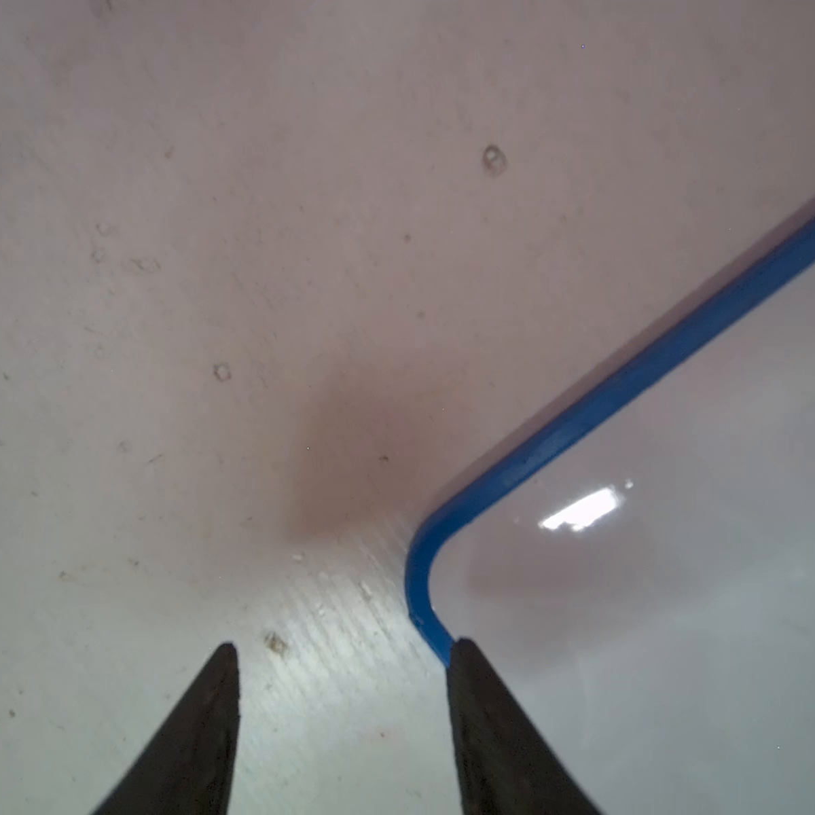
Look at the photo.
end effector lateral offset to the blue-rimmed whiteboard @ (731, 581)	right by 8.8 centimeters
